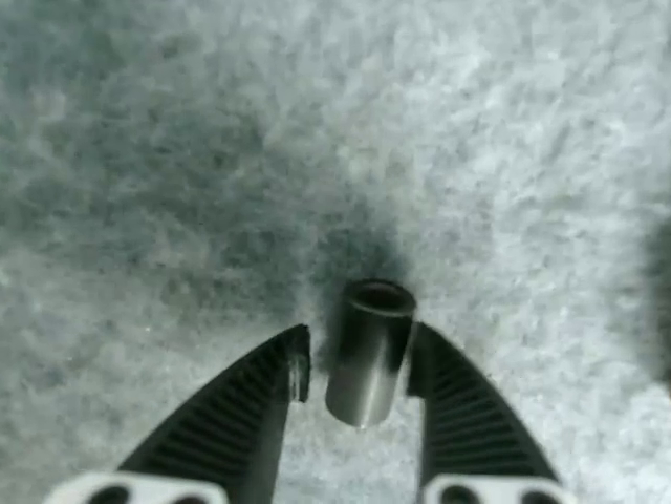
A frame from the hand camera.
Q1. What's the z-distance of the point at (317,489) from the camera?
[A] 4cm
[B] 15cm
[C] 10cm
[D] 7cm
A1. [B]

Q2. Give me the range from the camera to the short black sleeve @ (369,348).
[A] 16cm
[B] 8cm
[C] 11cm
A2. [C]

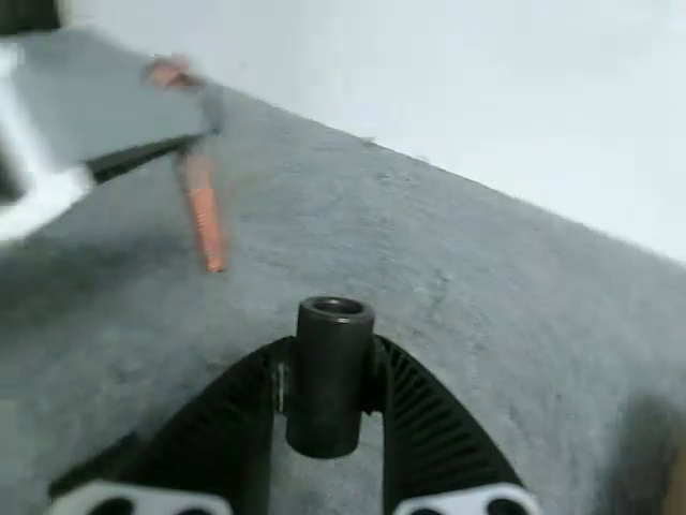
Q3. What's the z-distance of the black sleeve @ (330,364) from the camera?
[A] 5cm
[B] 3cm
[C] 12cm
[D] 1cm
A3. [C]

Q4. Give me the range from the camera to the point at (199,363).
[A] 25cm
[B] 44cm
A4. [A]

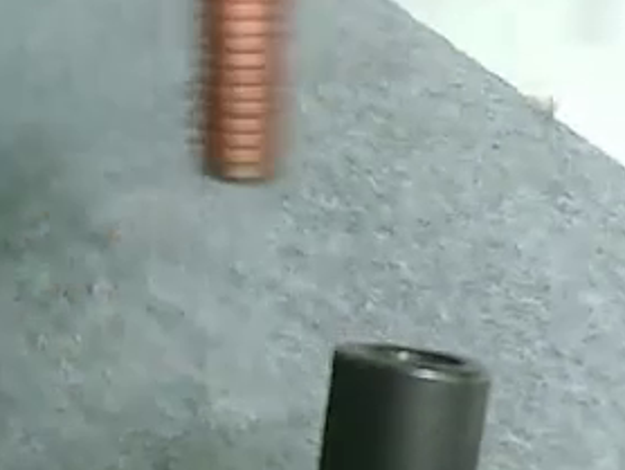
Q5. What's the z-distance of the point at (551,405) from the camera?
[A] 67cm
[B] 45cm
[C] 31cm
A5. [C]

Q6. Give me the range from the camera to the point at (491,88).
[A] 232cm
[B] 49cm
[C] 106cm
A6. [B]

